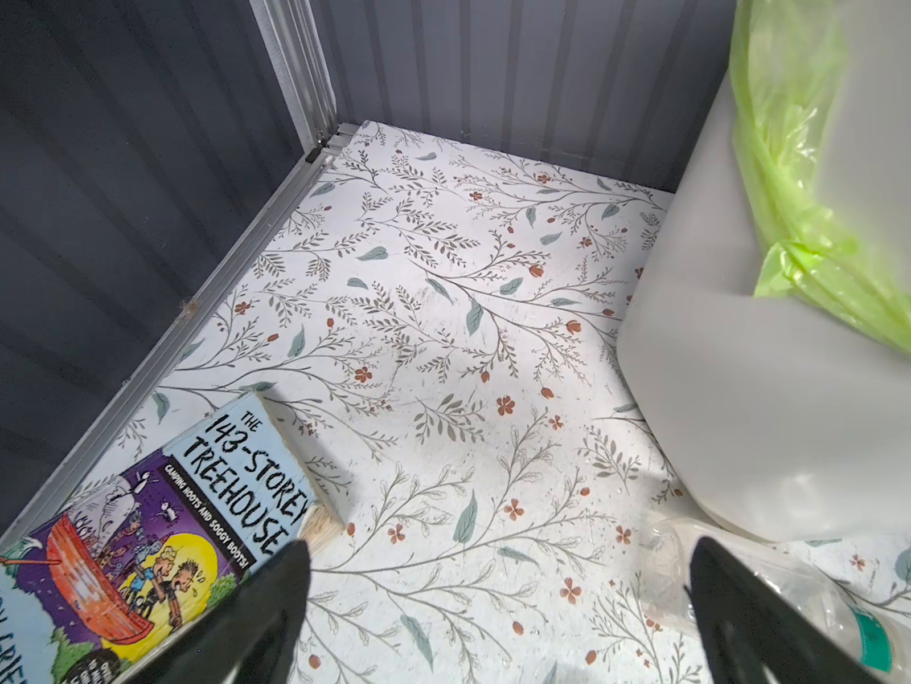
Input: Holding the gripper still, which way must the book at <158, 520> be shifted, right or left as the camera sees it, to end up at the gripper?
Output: right
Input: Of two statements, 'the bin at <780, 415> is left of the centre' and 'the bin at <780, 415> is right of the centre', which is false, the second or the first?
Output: the first
